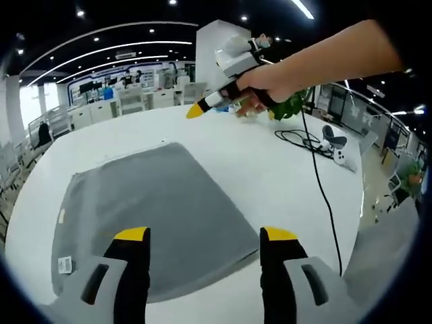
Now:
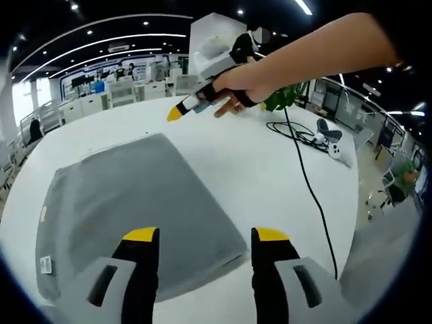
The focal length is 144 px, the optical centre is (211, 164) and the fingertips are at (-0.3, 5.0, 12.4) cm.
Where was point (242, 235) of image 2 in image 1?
[257, 235]
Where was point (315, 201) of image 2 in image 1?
[326, 204]
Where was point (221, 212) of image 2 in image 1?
[239, 215]
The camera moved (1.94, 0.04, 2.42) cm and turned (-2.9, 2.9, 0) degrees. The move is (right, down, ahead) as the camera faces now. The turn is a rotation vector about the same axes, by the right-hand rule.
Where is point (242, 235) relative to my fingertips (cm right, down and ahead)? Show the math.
Match in image 1: (257, 235)
Lens distortion: too large to triangulate
Estimated depth ~ 17.9 cm
Right of the camera ~ 4.3 cm
Down from the camera ~ 9.9 cm
From the fingertips = (right, down, depth) - fingertips = (4.3, 9.9, 17.9) - (-0.3, 5.0, 12.4) = (4.6, 4.9, 5.5) cm
Between the fingers? no
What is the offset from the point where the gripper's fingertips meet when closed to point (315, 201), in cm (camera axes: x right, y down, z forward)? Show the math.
Match in image 1: (326, 204)
Lens distortion: too large to triangulate
Estimated depth ~ 23.7 cm
Right of the camera ~ 22.1 cm
Down from the camera ~ 7.8 cm
From the fingertips = (right, down, depth) - fingertips = (22.1, 7.8, 23.7) - (-0.3, 5.0, 12.4) = (22.4, 2.8, 11.3) cm
Between the fingers? no
